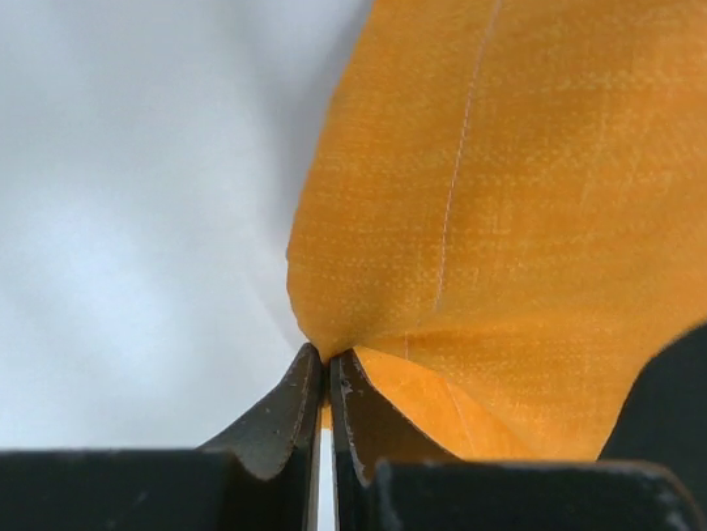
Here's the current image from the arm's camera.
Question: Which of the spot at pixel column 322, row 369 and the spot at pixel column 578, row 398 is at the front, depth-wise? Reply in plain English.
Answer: Going with the spot at pixel column 322, row 369.

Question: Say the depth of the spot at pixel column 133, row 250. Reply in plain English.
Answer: Depth: 19.3 cm.

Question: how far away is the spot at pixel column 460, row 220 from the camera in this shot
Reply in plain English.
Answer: I'd estimate 15.0 cm.

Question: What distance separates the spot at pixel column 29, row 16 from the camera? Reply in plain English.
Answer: Approximately 16.0 cm.

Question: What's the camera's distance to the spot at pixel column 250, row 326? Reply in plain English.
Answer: The camera is 20.8 cm from the spot at pixel column 250, row 326.

